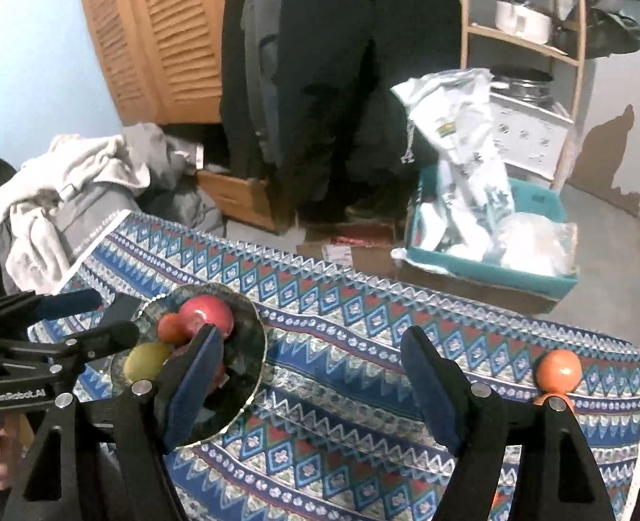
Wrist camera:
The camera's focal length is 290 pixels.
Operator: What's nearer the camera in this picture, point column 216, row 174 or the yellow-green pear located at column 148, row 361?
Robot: The yellow-green pear located at column 148, row 361
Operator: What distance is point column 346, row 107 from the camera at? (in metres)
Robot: 0.499 m
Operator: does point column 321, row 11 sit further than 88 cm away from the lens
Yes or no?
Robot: No
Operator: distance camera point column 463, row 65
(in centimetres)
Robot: 49.0 cm
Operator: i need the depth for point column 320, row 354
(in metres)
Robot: 0.344 m
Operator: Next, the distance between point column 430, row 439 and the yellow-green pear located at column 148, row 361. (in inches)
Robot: 14.3 in
